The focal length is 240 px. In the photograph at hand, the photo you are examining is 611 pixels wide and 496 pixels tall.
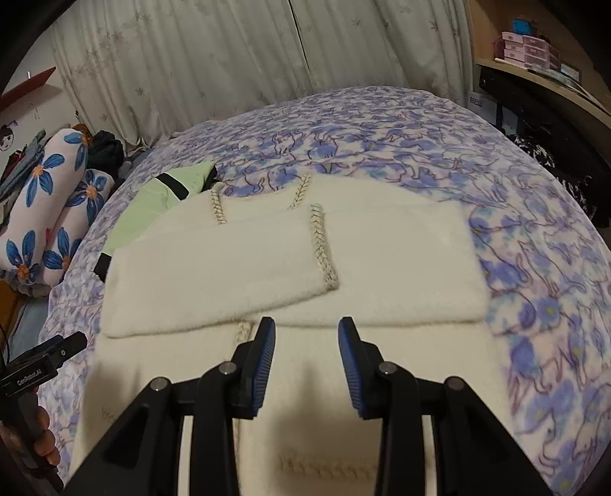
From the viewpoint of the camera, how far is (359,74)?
90.4 centimetres

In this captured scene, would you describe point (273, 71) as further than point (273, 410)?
Yes

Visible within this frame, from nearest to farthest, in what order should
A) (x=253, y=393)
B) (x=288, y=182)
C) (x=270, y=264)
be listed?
(x=253, y=393) < (x=270, y=264) < (x=288, y=182)

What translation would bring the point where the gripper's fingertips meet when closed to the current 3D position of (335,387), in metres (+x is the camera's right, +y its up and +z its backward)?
(0.024, -0.072, -0.052)

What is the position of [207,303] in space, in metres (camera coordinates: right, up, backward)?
(-0.120, -0.050, -0.265)

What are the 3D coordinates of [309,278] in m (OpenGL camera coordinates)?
(0.004, -0.018, -0.252)

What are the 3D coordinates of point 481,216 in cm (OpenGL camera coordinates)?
(27.1, 7.0, -28.4)

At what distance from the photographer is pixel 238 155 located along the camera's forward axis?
566 millimetres

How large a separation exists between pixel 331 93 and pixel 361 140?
2.071 feet

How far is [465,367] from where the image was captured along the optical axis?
16.0cm

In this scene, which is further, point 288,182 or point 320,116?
point 320,116

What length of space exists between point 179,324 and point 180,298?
1.56 inches

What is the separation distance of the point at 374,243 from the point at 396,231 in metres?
0.037

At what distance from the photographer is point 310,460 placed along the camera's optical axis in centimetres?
13.7

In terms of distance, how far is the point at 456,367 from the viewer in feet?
0.535

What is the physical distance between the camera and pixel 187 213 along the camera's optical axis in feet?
1.267

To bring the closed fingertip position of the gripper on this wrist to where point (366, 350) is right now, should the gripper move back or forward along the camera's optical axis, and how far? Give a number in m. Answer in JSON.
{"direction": "back", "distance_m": 0.040}

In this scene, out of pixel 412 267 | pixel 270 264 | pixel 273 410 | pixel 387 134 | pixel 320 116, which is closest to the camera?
pixel 273 410

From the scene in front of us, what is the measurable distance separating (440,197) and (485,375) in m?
0.283

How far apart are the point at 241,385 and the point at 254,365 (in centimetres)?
1.1

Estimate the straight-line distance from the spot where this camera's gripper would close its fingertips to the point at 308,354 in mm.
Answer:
95

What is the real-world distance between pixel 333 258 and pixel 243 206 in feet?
0.683

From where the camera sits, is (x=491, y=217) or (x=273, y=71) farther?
(x=273, y=71)

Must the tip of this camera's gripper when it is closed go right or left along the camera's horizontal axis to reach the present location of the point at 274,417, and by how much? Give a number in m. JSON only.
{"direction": "left", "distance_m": 0.028}

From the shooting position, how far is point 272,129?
0.641 m

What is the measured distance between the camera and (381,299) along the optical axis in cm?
22.8

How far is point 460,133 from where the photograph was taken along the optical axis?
45.7 cm
